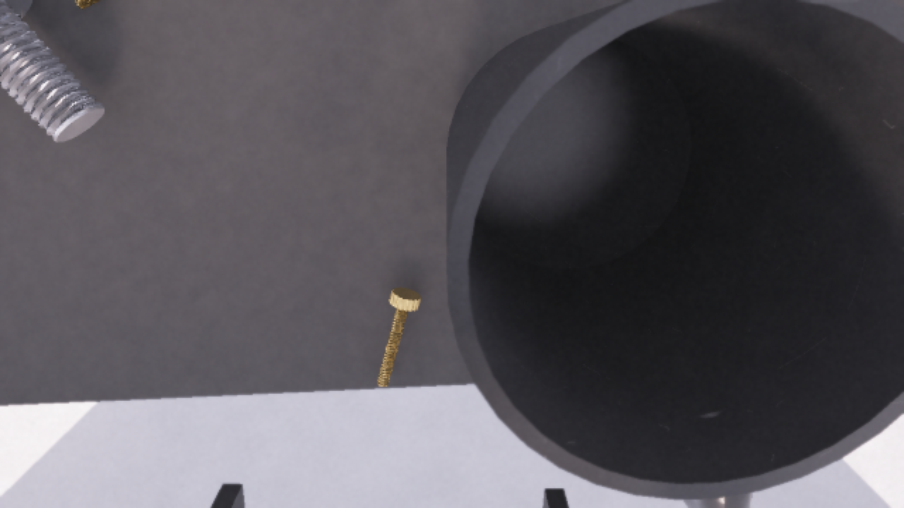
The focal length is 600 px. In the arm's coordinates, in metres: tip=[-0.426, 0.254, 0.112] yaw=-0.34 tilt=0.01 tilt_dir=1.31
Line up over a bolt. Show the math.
Bolt: at (397, 328)
Where the gripper would land: (409, 370)
Error right in the image ~ -0.004 m
Error up in the image ~ 0.018 m
Image right, in the arm's axes = (cos(yaw), sin(yaw)) = (cos(-0.34), sin(-0.34)) = (0.943, -0.333)
Image up, in the arm's axes = (-sin(yaw), cos(yaw)) = (0.333, 0.943)
Move = error right * image right + error up * image up = -0.004 * (0.943, -0.333) + 0.018 * (0.333, 0.943) = (0.002, 0.018) m
New position = tip + move = (-0.426, 0.254) + (0.002, 0.018) = (-0.424, 0.272) m
Length of the move = sqrt(0.002**2 + 0.018**2) = 0.018 m
Lined up before moving (within 0.02 m)? 0.018 < 0.02, so yes
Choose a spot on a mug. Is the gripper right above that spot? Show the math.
Mug: at (685, 240)
Where the gripper would land: (409, 370)
Error right in the image ~ 0.077 m
Error up in the image ~ 0.054 m
Image right, in the arm's axes = (cos(yaw), sin(yaw)) = (cos(-0.34), sin(-0.34)) = (0.943, -0.333)
Image up, in the arm's axes = (-sin(yaw), cos(yaw)) = (0.333, 0.943)
Move = error right * image right + error up * image up = 0.077 * (0.943, -0.333) + 0.054 * (0.333, 0.943) = (0.091, 0.025) m
New position = tip + move = (-0.426, 0.254) + (0.091, 0.025) = (-0.335, 0.279) m
Length of the move = sqrt(0.091**2 + 0.025**2) = 0.094 m
Lined up (within 0.02 m)? 0.094 >= 0.02, so no
